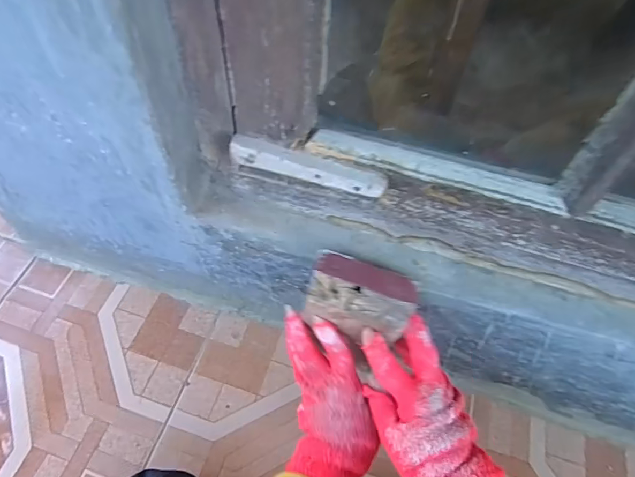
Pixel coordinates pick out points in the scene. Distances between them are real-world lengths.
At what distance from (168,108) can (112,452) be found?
1.393 ft

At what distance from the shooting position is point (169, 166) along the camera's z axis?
35.5 centimetres

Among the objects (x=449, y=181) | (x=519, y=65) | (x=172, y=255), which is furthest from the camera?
(x=519, y=65)

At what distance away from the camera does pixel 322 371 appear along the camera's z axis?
0.413m

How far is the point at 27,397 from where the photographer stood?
53.5 cm

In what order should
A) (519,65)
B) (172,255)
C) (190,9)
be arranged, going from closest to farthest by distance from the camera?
(190,9), (172,255), (519,65)

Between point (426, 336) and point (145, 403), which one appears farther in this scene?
point (145, 403)

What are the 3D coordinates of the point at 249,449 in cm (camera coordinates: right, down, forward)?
(-8.3, 25.9, 51.7)

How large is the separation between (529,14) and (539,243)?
94.3 cm

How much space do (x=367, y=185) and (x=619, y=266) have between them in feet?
0.698

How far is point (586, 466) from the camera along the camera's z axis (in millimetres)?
519

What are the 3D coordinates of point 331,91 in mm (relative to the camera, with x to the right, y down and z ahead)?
(29, -297, 852)

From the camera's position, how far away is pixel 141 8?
25.9 cm

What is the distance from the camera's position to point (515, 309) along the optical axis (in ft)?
1.264

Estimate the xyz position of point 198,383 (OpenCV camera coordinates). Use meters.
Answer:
(-0.156, 0.191, 0.554)

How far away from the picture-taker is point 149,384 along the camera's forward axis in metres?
0.551

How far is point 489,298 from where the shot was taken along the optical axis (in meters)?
0.389

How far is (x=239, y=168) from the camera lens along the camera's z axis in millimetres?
395

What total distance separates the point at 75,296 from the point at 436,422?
527mm

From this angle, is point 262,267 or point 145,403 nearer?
point 262,267

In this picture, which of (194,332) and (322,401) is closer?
(322,401)

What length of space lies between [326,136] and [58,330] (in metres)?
0.492

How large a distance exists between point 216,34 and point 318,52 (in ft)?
0.234
